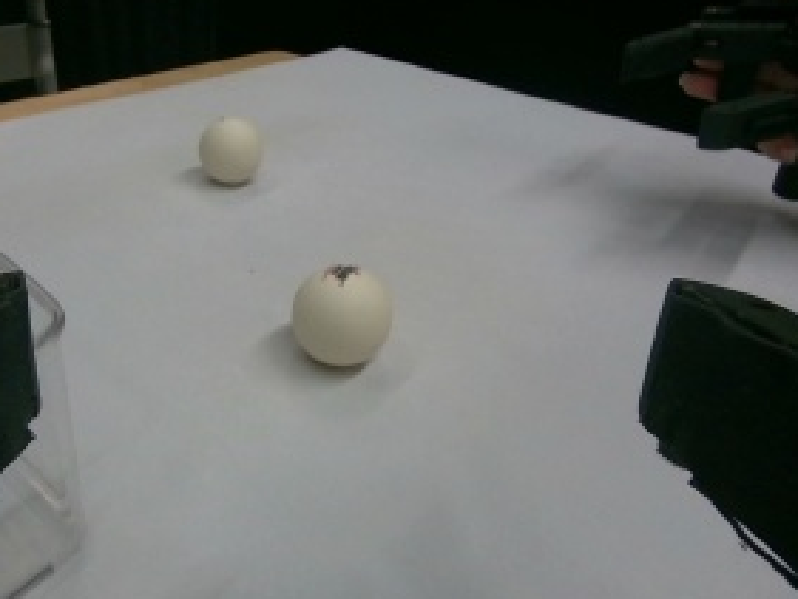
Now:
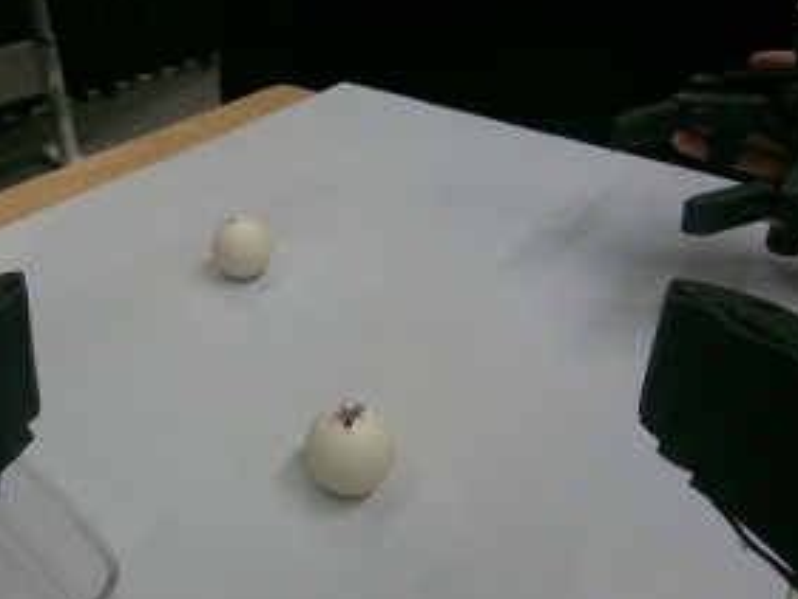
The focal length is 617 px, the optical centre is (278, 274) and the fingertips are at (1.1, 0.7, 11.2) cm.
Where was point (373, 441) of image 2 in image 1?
[369, 299]
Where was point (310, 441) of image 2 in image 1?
[298, 307]
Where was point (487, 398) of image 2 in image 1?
[487, 298]
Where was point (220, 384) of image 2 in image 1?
[200, 269]
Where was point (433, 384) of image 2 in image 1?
[430, 281]
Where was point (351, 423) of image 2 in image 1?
[346, 277]
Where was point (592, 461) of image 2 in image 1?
[599, 360]
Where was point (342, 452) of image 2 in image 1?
[334, 311]
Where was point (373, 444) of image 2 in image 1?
[369, 302]
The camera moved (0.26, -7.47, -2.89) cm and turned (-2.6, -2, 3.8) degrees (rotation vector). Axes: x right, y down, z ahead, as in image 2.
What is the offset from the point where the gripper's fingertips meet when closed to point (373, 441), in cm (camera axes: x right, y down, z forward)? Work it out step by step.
Same point in image 1: (369, 299)
Lens distortion: small
With the camera's turn undone = (369, 299) rotated by (2.6, 2, -3.8) degrees = (392, 264)
Parallax in y = 264 − 441 = -177 px
Pixels from centre = 264 − 274 = -10 px
Depth = (focal length × move down − pixels from centre × move ahead) / parallax = (617 × (-7.47) − (-10) × (-2.89)) / (-177) = (-4608.99 − 28.9) / (-177) = -4637.89 / (-177) = 26.2 cm
Right of the camera = (x − centre x) × depth / focal length = (373 − 278) × 26.2 / 617 = 4.0 cm
Down from the camera = (y − centre y) × depth / focal length = (441 − 274) × 26.2 / 617 = 7.1 cm
From the fingertips = (right, down, depth) − fingertips = (4.0, 7.1, 26.2) − (1.1, 0.7, 11.2) = (2.9, 6.4, 15.0) cm
Is that point where the fingertips would close? no
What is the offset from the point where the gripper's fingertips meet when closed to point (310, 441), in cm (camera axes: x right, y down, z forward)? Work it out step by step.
Same point in image 1: (298, 307)
Lens distortion: small
With the camera's turn undone = (298, 307) rotated by (2.6, 2, -3.8) degrees = (321, 277)
Parallax in y = 277 − 441 = -164 px
Pixels from centre = 277 − 274 = 3 px
Depth = (focal length × move down − pixels from centre × move ahead) / parallax = (617 × (-7.47) − 3 × (-2.89)) / (-164) = (-4608.99 − (-8.67)) / (-164) = -4600.32 / (-164) = 28.1 cm
Right of the camera = (x − centre x) × depth / focal length = (310 − 278) × 28.1 / 617 = 1.5 cm
Down from the camera = (y − centre y) × depth / focal length = (441 − 274) × 28.1 / 617 = 7.6 cm
From the fingertips = (right, down, depth) − fingertips = (1.5, 7.6, 28.1) − (1.1, 0.7, 11.2) = (0.4, 6.9, 16.9) cm
Is that point where the fingertips would close? no
